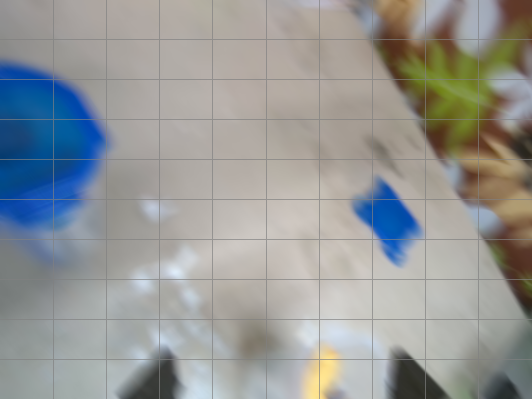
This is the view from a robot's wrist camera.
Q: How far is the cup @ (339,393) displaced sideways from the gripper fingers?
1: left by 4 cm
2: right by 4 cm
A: 2: right by 4 cm
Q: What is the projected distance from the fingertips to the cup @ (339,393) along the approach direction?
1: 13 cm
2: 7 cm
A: 2: 7 cm
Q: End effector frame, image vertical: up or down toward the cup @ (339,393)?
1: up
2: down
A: 2: down
